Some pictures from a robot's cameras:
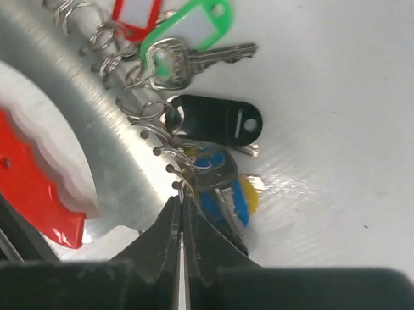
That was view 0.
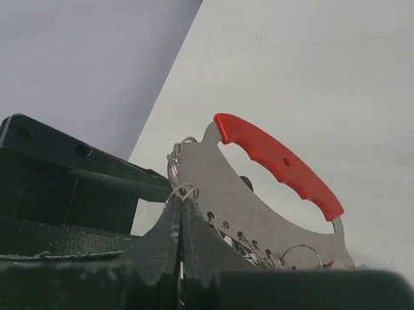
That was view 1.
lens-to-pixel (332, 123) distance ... 47.5 centimetres
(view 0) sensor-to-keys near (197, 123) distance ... 15.9 centimetres
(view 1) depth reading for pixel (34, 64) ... 72.7 centimetres
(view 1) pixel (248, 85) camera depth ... 62.7 centimetres
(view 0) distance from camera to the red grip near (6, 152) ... 16.2 centimetres
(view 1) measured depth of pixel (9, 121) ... 17.0 centimetres
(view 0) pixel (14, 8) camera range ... 15.4 centimetres
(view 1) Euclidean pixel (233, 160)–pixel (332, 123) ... 17.4 centimetres
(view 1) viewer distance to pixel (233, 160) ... 57.7 centimetres
